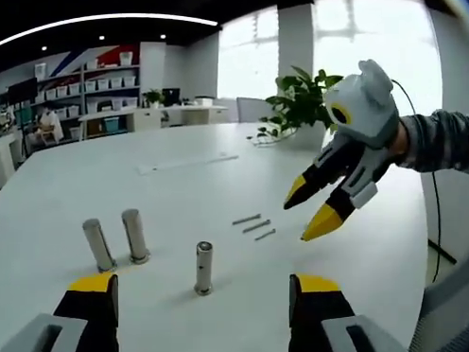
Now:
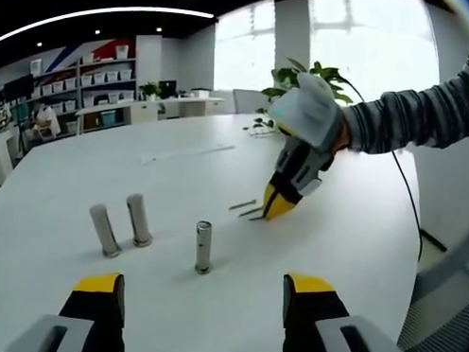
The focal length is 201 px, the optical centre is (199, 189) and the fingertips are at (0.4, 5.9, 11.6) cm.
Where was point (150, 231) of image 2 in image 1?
[148, 247]
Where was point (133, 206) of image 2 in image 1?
[129, 222]
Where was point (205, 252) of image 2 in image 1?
[205, 274]
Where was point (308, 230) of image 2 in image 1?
[314, 247]
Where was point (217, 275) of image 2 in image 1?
[218, 296]
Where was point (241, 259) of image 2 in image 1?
[244, 280]
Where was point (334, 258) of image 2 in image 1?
[341, 275]
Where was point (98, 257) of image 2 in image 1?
[93, 272]
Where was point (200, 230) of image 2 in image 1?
[201, 252]
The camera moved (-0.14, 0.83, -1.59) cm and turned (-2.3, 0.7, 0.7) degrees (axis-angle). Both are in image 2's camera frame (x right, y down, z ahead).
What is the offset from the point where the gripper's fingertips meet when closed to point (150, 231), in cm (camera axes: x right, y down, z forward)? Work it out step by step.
Same point in image 1: (148, 247)
Lens distortion: small
Corrected for the turn = (148, 247) rotated by (2.3, -0.7, -0.7) degrees = (147, 239)
Shift in y = 239 - 231 = 8 px, too small to triangulate
Depth by eye: about 26.7 cm
Right of the camera: about -6.8 cm
Down from the camera: about 5.8 cm
From the fingertips = (right, down, depth) - fingertips = (-6.8, 5.8, 26.7) - (0.4, 5.9, 11.6) = (-7.2, -0.1, 15.1) cm
Between the fingers? no
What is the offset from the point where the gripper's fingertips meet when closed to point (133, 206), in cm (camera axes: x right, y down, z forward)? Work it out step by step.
Same point in image 1: (129, 222)
Lens distortion: small
Corrected for the turn = (129, 222) rotated by (2.3, -0.7, -0.7) degrees = (127, 215)
Shift in y = 215 - 206 = 9 px, too small to triangulate
Depth by eye: about 21.5 cm
Right of the camera: about -7.4 cm
Down from the camera: about 1.9 cm
From the fingertips = (right, down, depth) - fingertips = (-7.4, 1.9, 21.5) - (0.4, 5.9, 11.6) = (-7.8, -4.0, 9.9) cm
Between the fingers? no
